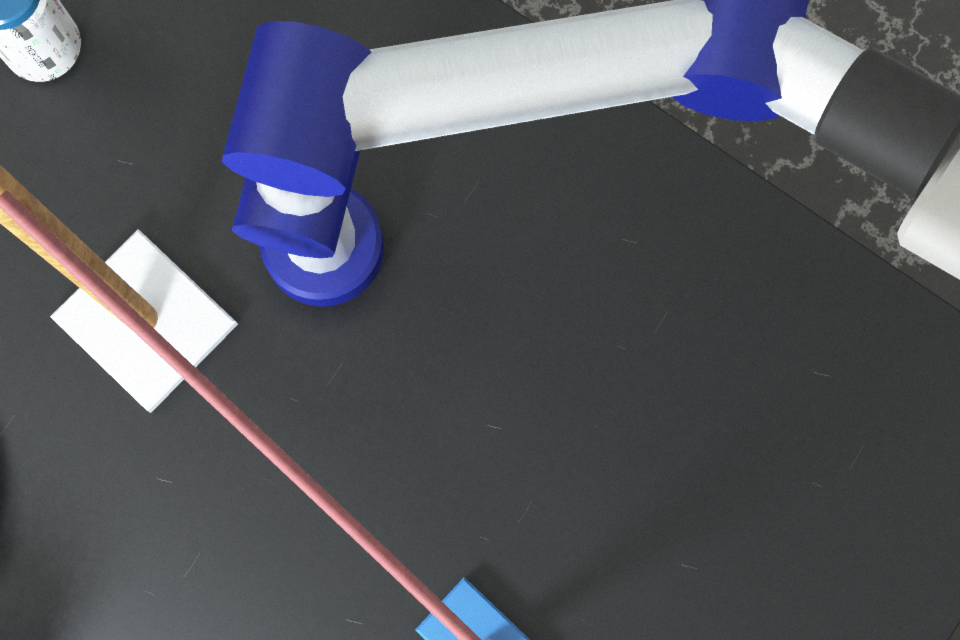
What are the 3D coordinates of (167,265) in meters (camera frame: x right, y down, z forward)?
(-0.246, -0.043, 1.238)

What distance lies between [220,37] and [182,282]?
0.210 metres

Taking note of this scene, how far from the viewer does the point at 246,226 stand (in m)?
1.049

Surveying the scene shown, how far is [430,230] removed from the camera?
1257 mm

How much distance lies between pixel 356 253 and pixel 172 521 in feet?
0.824

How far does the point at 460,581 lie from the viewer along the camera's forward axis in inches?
46.87

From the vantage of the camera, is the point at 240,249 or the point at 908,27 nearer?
the point at 240,249

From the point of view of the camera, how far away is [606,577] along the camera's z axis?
120.3 cm

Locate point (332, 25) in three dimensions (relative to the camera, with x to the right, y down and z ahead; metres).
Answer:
(-0.121, -0.242, 1.290)

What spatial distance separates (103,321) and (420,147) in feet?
0.940

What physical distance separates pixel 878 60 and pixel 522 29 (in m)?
0.204

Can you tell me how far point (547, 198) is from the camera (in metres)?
1.261

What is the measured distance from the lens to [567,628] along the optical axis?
1196 millimetres

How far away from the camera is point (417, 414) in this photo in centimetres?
122.8

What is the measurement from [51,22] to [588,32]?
1.635 feet

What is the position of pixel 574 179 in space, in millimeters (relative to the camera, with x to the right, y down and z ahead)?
(76, -113, 1264)

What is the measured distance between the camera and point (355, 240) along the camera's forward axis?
4.001ft

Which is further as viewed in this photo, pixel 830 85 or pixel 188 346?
pixel 188 346

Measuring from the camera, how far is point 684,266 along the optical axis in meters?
1.249

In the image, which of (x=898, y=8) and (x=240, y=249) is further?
(x=898, y=8)

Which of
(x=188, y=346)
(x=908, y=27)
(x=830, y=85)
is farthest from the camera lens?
(x=908, y=27)

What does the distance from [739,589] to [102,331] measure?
53.2 cm

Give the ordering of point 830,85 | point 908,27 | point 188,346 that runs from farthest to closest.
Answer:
1. point 908,27
2. point 188,346
3. point 830,85
